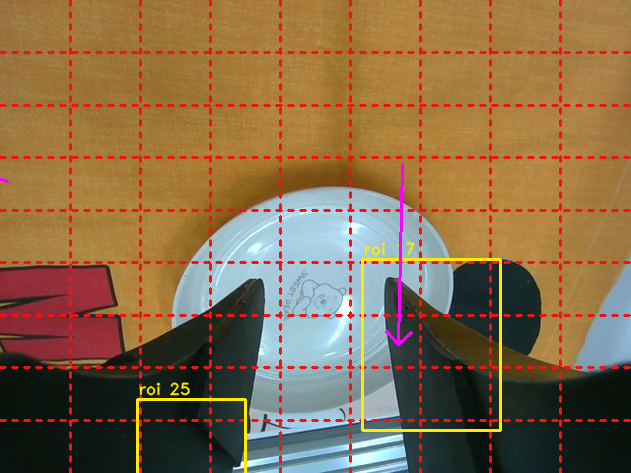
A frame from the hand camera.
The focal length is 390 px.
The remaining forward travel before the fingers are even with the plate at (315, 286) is 7 cm.
